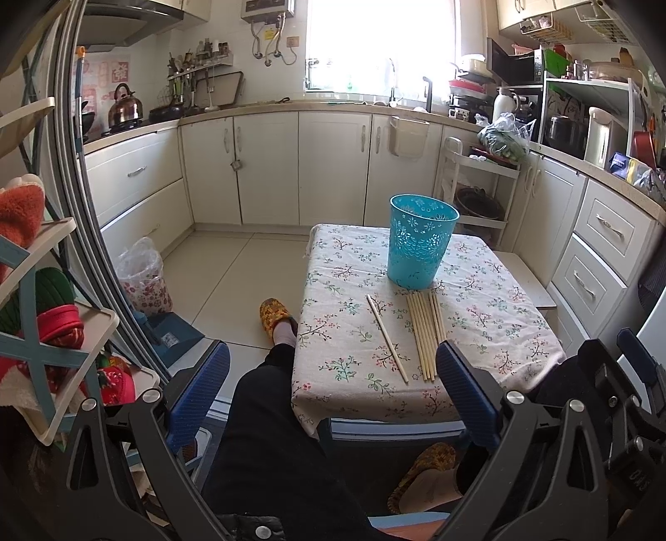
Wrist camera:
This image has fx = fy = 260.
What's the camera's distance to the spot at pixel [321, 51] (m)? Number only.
1.32
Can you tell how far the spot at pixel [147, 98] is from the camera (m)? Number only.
1.20
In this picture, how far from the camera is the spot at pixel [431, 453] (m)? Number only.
0.50
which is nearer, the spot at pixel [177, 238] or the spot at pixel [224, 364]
spot at pixel [224, 364]
